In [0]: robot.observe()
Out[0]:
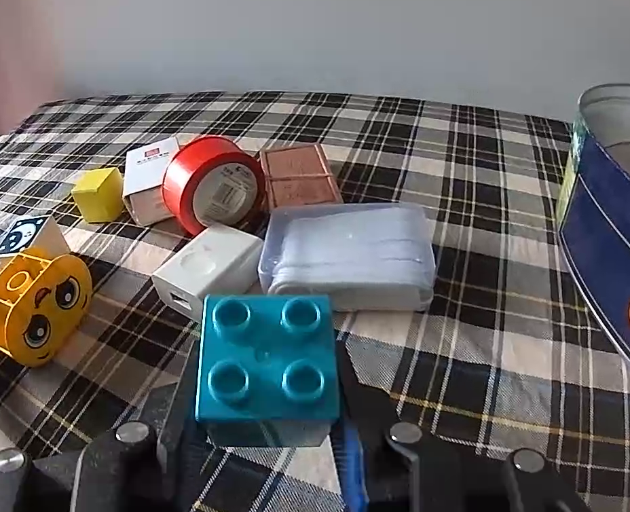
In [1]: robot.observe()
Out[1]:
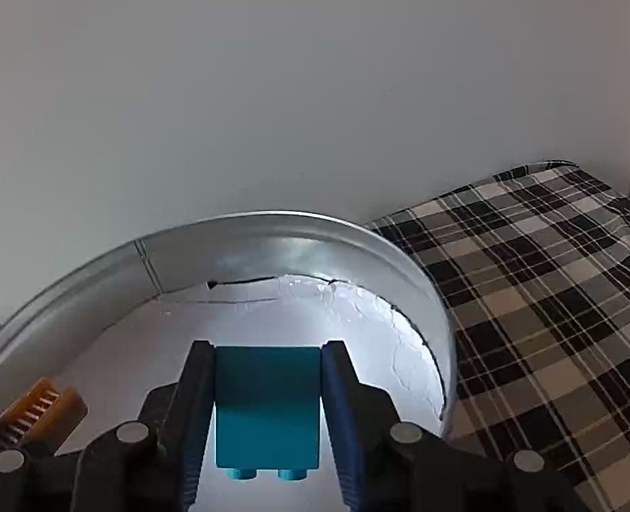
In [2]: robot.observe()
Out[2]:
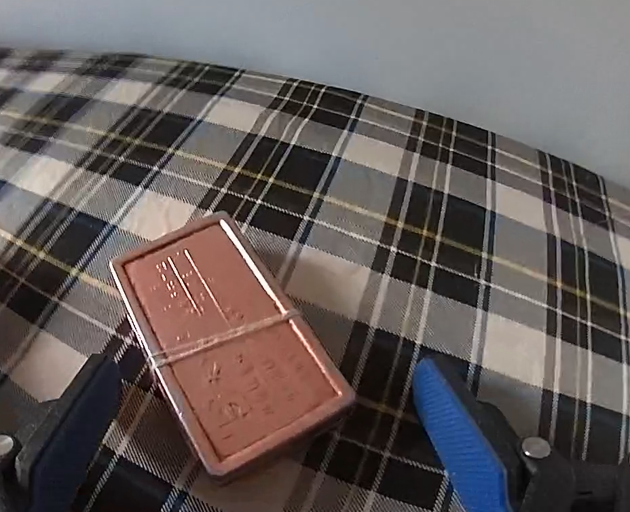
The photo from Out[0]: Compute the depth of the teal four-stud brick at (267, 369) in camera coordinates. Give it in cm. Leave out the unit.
9.5

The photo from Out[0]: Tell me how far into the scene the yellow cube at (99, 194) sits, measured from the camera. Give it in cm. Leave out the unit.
24.6

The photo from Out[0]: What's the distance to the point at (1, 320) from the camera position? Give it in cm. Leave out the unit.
15.2

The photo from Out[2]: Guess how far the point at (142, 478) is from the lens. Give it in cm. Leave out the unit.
9.1

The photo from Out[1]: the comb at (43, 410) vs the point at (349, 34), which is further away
point at (349, 34)

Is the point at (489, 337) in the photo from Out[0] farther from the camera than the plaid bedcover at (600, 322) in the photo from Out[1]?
nope

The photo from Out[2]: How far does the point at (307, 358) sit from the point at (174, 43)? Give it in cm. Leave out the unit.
20.9

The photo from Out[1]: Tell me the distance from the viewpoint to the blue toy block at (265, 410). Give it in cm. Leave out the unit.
11.4

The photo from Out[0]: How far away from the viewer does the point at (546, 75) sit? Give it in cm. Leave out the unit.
31.9

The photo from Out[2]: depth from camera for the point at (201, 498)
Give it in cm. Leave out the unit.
9.0

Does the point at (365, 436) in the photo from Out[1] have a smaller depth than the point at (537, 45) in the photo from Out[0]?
yep

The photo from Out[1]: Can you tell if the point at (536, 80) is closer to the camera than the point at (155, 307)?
nope

